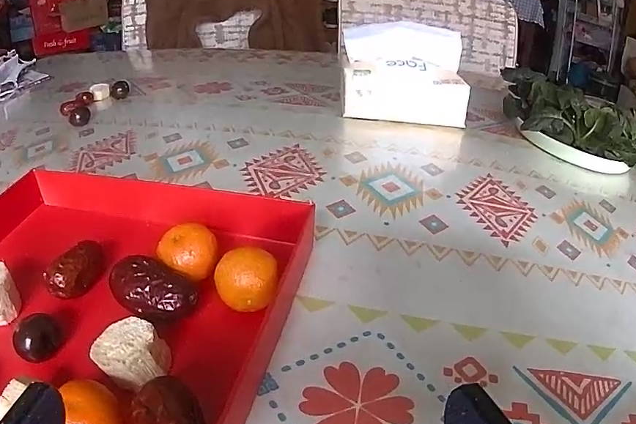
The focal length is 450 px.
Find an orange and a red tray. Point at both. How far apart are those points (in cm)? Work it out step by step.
Orange: at (247, 271), depth ~ 23.0 cm
Red tray: at (222, 350), depth ~ 22.9 cm
Difference in the image plane ~ 4.3 cm
Depth difference = 23.0 - 22.9 = 0.1 cm
Distance = sqrt(difference in the image plane**2 + depth difference**2) = sqrt(4.3**2 + 0.1**2) = 4.3 cm
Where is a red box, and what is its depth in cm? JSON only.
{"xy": [51, 39], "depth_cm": 239.1}
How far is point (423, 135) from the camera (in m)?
0.435
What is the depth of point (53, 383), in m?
0.211
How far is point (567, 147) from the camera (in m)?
0.380
